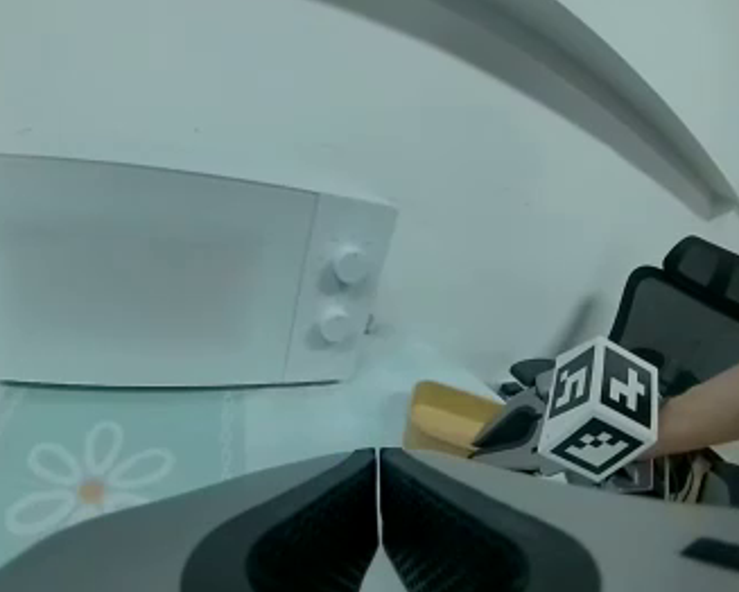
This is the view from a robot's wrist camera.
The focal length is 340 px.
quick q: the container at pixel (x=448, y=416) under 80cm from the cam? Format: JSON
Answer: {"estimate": true}
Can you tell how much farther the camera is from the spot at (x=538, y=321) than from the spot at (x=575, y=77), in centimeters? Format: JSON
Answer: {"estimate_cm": 36.8}
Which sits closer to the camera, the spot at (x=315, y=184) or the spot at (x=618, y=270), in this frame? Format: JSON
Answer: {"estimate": "spot at (x=315, y=184)"}
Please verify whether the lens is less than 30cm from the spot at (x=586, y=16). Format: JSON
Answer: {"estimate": false}
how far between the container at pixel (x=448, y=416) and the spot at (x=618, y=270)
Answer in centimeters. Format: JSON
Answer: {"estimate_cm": 113.8}
